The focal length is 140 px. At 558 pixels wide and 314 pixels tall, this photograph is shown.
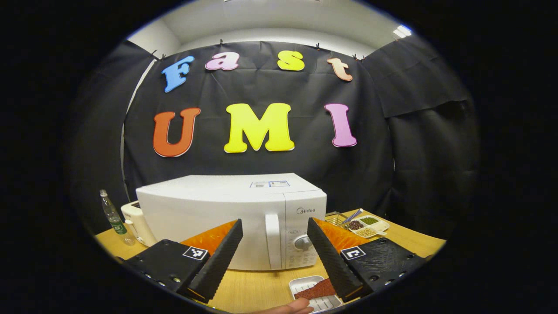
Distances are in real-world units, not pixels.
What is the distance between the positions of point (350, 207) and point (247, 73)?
1.064m

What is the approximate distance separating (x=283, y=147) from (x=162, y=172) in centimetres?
65.6

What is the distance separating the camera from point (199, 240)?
8.9 centimetres

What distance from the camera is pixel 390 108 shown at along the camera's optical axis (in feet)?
2.109

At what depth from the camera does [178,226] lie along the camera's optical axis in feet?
0.629

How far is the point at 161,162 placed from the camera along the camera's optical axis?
1.789 feet

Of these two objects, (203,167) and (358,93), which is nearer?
(203,167)

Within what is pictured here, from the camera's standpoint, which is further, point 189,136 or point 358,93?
point 358,93

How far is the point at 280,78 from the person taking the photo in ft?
2.260

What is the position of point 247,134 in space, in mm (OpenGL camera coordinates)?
(-141, 129, -645)

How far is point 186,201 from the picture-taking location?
7.64 inches

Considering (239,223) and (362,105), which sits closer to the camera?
(239,223)

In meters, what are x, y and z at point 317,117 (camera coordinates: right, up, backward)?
(0.211, 0.243, -0.682)

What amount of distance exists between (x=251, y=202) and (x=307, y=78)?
2.777ft

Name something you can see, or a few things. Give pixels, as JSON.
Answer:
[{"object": "counter", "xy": [257, 290]}, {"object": "white toaster", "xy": [136, 221]}, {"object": "wire rack", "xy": [335, 218]}, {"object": "clear bottle", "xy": [114, 218]}]

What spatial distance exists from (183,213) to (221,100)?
2.127 feet

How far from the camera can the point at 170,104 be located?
0.571m

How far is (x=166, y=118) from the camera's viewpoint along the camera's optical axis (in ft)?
1.848
